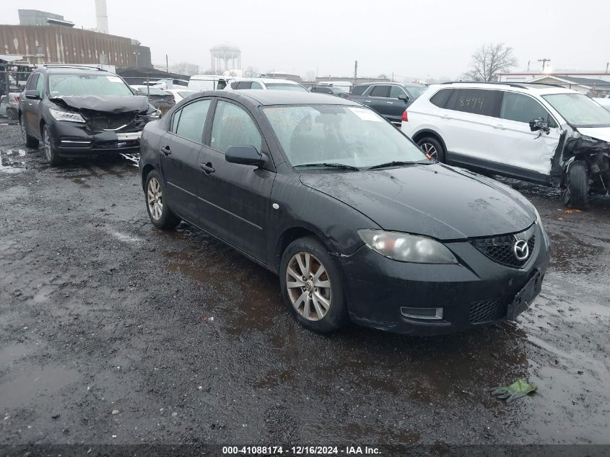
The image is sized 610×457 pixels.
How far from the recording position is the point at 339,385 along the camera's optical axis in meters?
3.03

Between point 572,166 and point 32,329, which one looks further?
point 572,166

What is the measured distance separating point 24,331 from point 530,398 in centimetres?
354

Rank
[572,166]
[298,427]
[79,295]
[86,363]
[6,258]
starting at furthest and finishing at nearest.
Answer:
[572,166]
[6,258]
[79,295]
[86,363]
[298,427]

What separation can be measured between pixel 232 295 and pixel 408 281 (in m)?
1.82

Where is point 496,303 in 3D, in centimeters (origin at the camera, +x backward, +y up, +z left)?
(-314, -49, -125)

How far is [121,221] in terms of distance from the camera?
21.0 feet

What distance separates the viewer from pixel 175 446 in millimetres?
2514

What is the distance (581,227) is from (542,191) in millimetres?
2365

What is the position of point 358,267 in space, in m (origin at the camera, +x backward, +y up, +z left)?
(-3.12, -0.25, -0.35)

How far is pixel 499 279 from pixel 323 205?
4.09 feet

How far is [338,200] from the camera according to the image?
11.0ft

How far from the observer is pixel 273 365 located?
323 cm

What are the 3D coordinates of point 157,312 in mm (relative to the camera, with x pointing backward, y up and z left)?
(-3945, -684, 1209)

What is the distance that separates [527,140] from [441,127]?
1.67 m

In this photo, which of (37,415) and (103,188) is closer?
(37,415)

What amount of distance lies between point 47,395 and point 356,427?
183 cm

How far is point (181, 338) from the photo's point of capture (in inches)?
140

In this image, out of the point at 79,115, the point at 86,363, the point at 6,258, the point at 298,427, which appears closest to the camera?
the point at 298,427

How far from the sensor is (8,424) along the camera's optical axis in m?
2.64

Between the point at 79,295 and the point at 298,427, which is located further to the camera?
the point at 79,295

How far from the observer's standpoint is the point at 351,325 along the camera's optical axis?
366 cm

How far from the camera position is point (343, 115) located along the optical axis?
4.58 m
